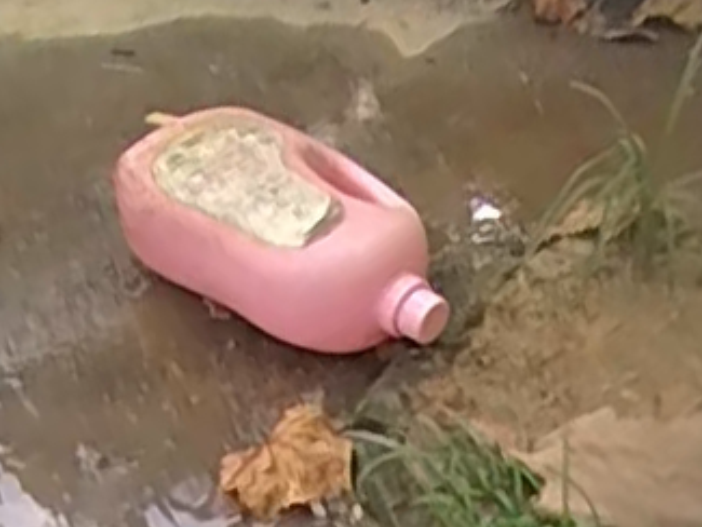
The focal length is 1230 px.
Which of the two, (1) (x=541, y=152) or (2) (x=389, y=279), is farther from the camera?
(1) (x=541, y=152)

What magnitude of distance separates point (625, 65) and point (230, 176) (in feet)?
2.244

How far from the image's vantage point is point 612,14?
5.486ft

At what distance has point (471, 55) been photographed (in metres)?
1.667

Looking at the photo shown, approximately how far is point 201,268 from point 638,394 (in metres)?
0.414

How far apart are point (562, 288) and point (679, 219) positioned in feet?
0.433

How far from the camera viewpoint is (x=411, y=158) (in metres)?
1.443

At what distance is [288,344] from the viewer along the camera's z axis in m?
1.158

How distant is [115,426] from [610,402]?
16.82 inches

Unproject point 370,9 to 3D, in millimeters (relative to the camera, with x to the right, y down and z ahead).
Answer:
(27, -347, 1675)

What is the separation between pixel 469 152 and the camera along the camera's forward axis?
4.811 feet

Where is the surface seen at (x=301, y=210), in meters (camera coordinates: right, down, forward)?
(-0.045, -0.048, 1.116)

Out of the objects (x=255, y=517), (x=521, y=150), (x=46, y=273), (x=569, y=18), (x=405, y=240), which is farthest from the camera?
(x=569, y=18)

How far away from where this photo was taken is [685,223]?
3.877ft

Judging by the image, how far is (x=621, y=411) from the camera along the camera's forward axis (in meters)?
1.026

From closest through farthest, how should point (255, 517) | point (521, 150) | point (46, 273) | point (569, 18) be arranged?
point (255, 517)
point (46, 273)
point (521, 150)
point (569, 18)

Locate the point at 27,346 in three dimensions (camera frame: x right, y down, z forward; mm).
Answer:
(-312, 80, 1169)

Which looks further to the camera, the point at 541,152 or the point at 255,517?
the point at 541,152

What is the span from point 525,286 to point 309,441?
271 mm

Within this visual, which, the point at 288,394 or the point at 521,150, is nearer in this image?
the point at 288,394

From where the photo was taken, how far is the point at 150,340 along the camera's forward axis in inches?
46.92

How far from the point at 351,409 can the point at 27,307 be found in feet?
1.186

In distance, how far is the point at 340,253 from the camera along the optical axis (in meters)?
1.092
